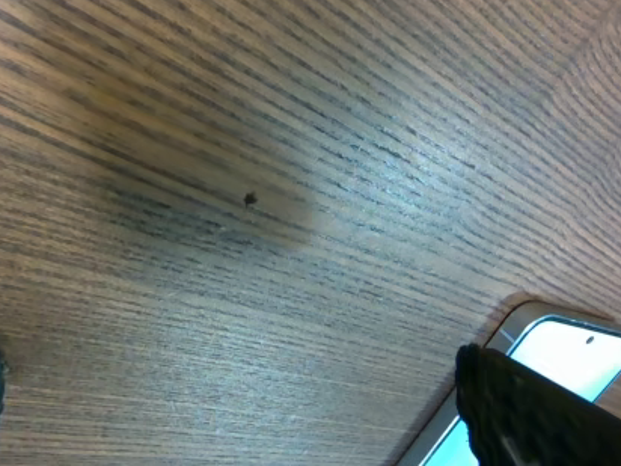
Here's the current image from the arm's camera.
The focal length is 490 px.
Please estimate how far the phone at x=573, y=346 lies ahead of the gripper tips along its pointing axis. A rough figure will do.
Around 5 cm forward.

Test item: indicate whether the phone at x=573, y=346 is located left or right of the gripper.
The answer is right.

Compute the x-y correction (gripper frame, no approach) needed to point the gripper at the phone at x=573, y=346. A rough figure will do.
Move 11 cm right and 4 cm down.

